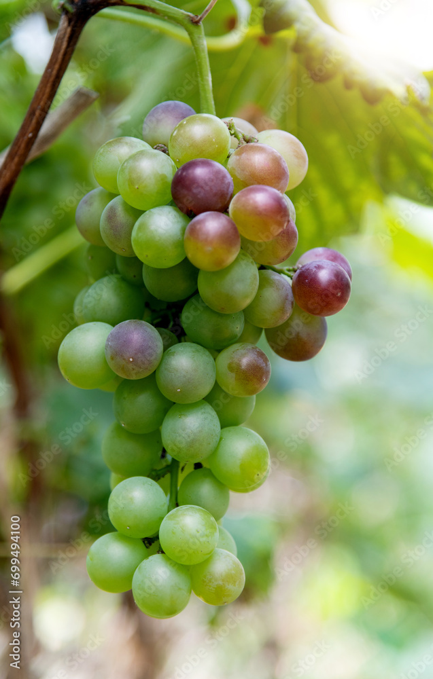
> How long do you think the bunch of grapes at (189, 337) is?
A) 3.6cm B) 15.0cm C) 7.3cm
B
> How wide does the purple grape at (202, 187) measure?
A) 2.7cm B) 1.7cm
B
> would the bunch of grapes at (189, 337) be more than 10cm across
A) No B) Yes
A
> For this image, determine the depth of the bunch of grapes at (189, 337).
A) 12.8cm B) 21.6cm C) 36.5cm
B
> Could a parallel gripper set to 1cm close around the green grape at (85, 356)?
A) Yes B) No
B
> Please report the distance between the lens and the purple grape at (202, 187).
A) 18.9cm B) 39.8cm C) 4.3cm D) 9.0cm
A
